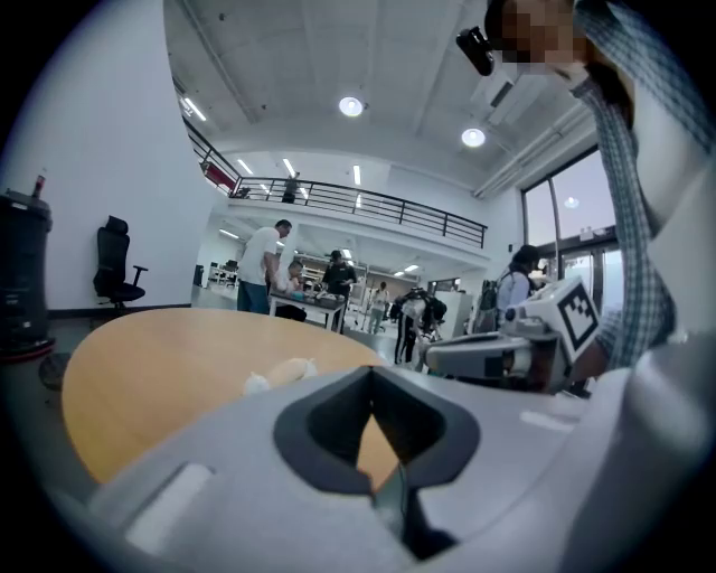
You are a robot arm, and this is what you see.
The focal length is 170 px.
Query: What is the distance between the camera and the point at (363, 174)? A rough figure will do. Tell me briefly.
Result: The point at (363, 174) sits 3.9 m from the camera.
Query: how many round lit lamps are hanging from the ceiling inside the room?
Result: there are two round lamps lit up on the ceiling.
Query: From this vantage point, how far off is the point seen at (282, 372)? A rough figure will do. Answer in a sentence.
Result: By my estimate, the point seen at (282, 372) is 0.3 m from the camera.
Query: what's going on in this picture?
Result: it's a fisheye view past a gripper with dark jaws, showing a rounded wooden tabletop in a big open workspace with several people standing around and an upper level behind a railing.
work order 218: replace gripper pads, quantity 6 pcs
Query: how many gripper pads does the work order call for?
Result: 6 pcs
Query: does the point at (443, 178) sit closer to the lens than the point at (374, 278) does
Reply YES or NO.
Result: YES
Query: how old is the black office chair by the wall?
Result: i can't tell the chair's age from a photo.
